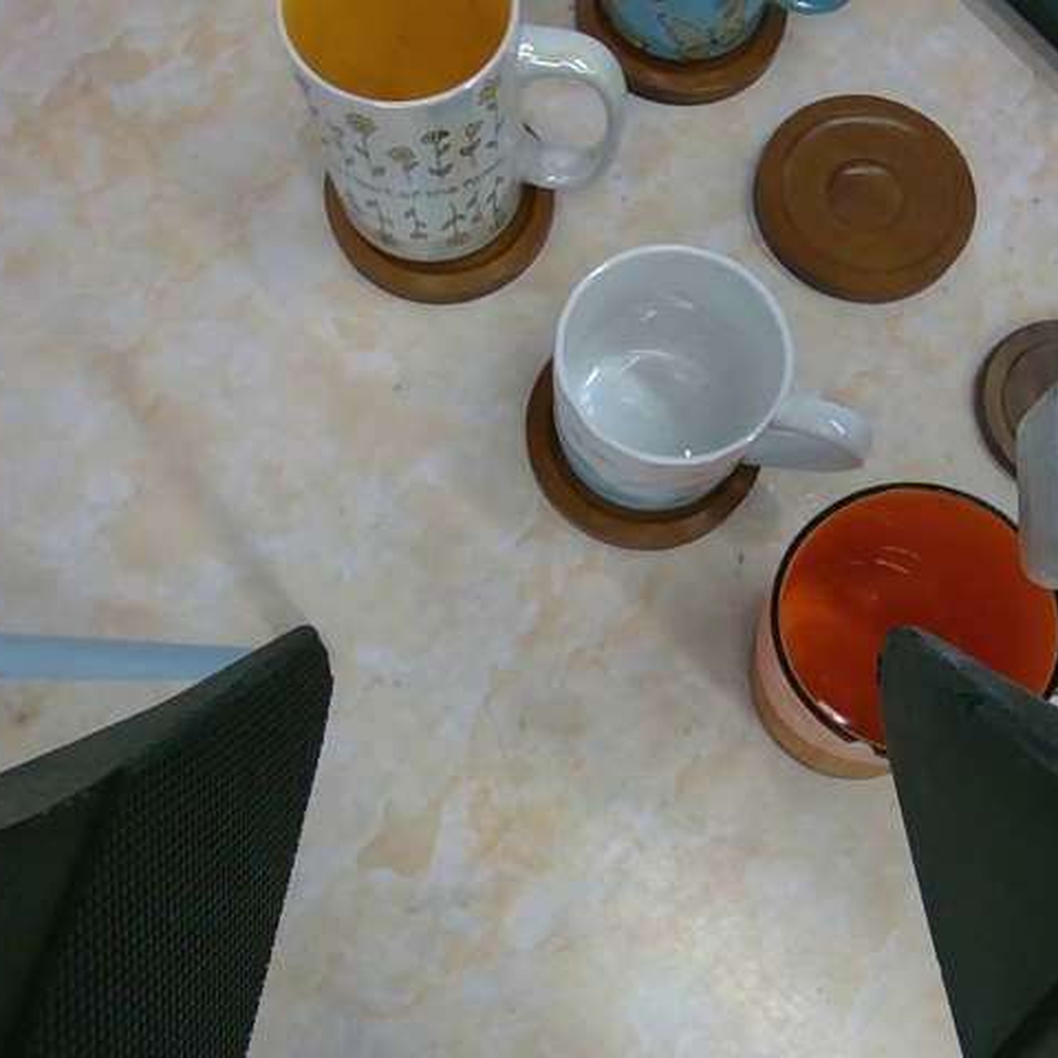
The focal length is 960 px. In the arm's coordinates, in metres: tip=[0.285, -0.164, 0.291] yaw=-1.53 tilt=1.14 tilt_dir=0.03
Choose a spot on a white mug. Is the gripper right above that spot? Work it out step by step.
White mug: at (673, 347)
Going straight down, the gripper lands at: (584, 740)
Gap right in the picture ≈ 0.039 m
Gap up in the picture ≈ 0.170 m
Picture right, in the arm's axes = (cos(yaw), sin(yaw)) = (cos(-1.53), sin(-1.53)) = (0.041, -0.999)
Picture up, in the arm's axes = (-sin(yaw), cos(yaw)) = (0.999, 0.041)
Move = gap right · picture right + gap up · picture up = 0.039 · (0.041, -0.999) + 0.170 · (0.999, 0.041) = (0.171, -0.032) m
Goal = tip + move = (0.285, -0.164) + (0.171, -0.032) = (0.456, -0.196) m
Distance to move = √(0.171² + (-0.032)²) = 0.174 m
Lined up (within 0.02 m)? 0.174 ≥ 0.02, so no
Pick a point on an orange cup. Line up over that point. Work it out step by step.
Orange cup: at (900, 560)
Going straight down, the gripper lands at: (584, 740)
Gap right in the picture ≈ 0.114 m
Gap up in the picture ≈ 0.059 m
Picture right, in the arm's axes = (cos(yaw), sin(yaw)) = (cos(-1.53), sin(-1.53)) = (0.041, -0.999)
Picture up, in the arm's axes = (-sin(yaw), cos(yaw)) = (0.999, 0.041)
Move = gap right · picture right + gap up · picture up = 0.114 · (0.041, -0.999) + 0.059 · (0.999, 0.041) = (0.064, -0.111) m
Goal = tip + move = (0.285, -0.164) + (0.064, -0.111) = (0.349, -0.275) m
Distance to move = √(0.064² + (-0.111)²) = 0.128 m
Lined up to begin with (within 0.02 m)? 0.128 ≥ 0.02, so no
